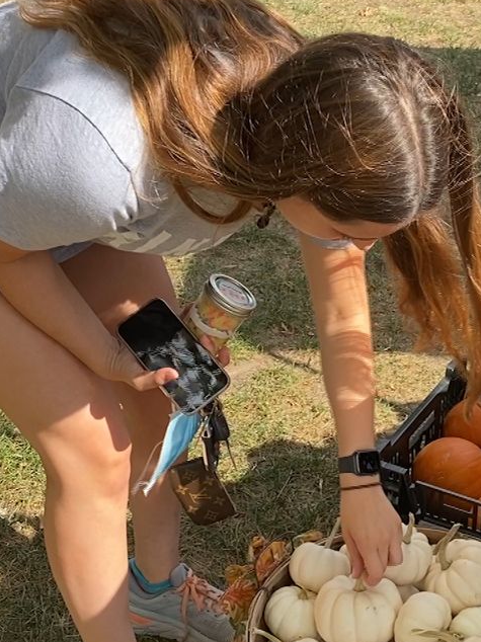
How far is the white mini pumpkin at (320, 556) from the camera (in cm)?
184.4
